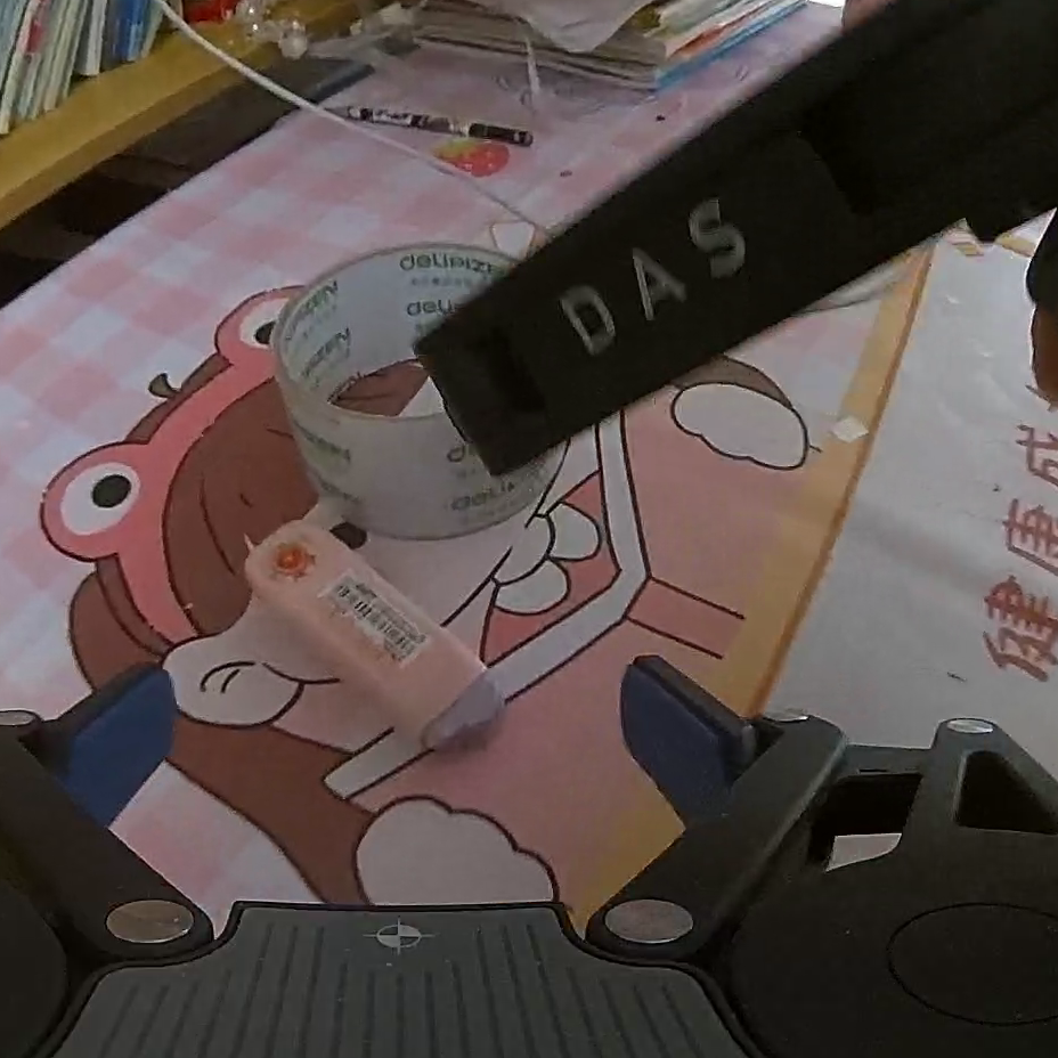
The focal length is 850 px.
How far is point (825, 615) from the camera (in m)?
0.201
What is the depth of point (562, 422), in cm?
8.9
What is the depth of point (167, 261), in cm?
35.8
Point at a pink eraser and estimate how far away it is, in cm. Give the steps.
Position in the image: (377, 639)
Edges: (339, 672), (405, 598)
Size in pixels = sqrt((405 - 339)**2 + (672 - 598)**2) = 99 px
Real size ~ 2.4 cm
Distance = focal length * real size / size in pixels = 850 * 2.4 / 99 = 20.6 cm
